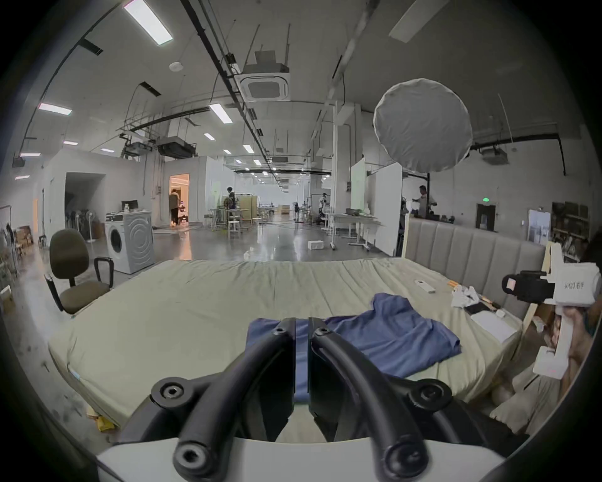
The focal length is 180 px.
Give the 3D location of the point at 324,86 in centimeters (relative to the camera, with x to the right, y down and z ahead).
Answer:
(76.1, -521.3, 448.5)

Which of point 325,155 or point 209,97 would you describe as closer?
point 209,97

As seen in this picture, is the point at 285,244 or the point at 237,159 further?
the point at 237,159

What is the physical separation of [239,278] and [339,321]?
0.59 meters

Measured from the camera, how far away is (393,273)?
3.420 ft

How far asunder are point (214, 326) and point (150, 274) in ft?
2.36

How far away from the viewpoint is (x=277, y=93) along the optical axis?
282.2 cm

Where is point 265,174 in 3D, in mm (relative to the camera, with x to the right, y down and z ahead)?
(-1583, -2926, 7352)

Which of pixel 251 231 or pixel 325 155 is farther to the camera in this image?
pixel 325 155

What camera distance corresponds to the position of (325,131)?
6.54 m

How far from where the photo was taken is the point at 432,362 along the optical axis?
32.7 cm

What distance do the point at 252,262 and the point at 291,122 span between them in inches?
301.26

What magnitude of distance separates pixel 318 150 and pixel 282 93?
470.1 cm

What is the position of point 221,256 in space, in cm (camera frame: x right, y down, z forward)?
(-147.4, 27.5, 308.5)

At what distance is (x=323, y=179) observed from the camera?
7.61m

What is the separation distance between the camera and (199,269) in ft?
3.29

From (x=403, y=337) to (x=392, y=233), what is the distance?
2.94m

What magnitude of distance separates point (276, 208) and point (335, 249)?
4326 millimetres

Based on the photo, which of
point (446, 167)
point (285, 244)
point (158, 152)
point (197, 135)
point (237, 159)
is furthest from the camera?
point (237, 159)

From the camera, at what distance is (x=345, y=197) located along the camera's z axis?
19.925 ft

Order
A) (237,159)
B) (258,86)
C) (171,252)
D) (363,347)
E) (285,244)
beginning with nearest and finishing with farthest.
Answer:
(363,347)
(258,86)
(171,252)
(285,244)
(237,159)

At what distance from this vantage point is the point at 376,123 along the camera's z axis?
1.20 metres

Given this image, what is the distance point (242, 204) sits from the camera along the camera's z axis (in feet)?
22.56
